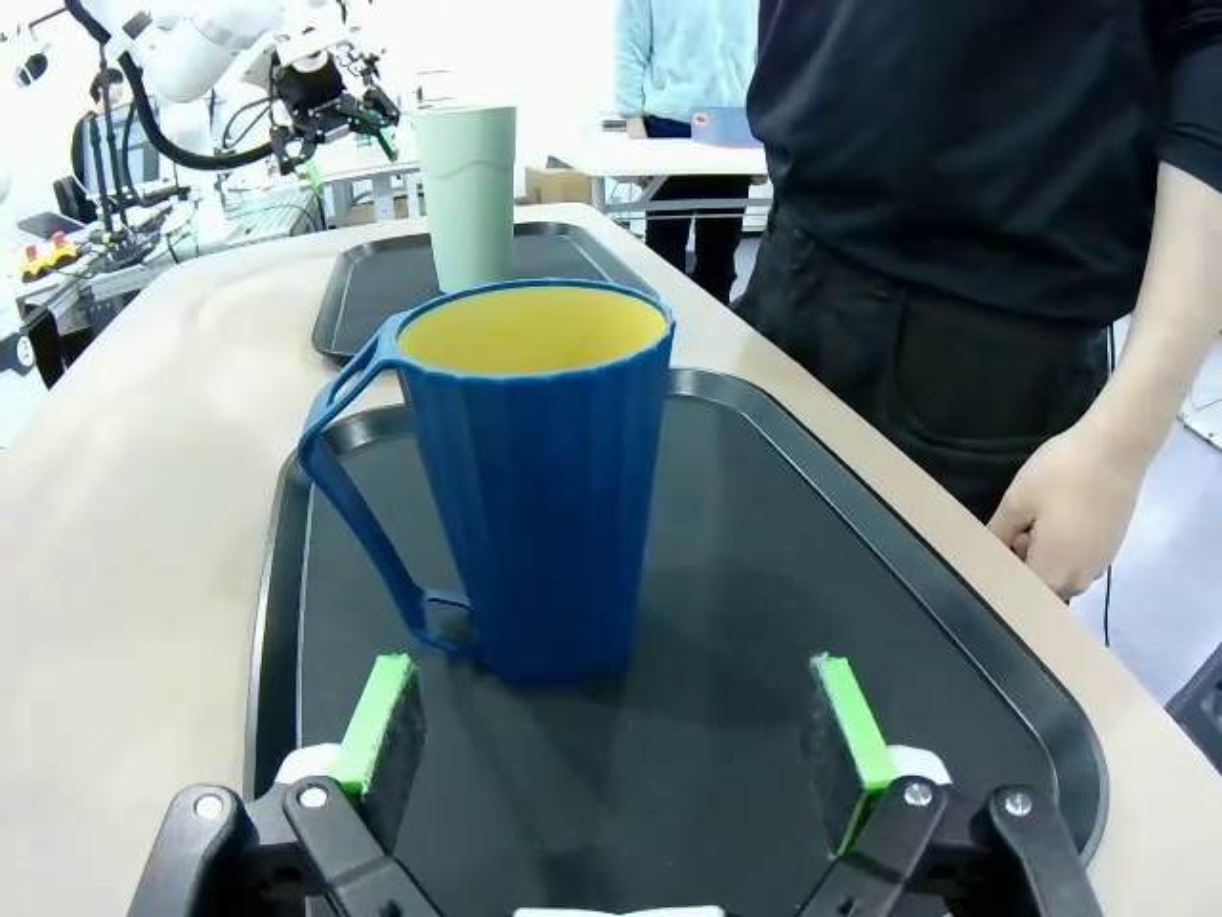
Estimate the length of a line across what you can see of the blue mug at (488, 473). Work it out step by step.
Actual size ≈ 10.1 cm
Opposite edges: (301, 448), (649, 495)
Apparent size = √((649 − 301)² + (495 − 448)²) = 351 px
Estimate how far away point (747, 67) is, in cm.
173.7
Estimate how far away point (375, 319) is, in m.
0.530
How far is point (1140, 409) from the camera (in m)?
0.295
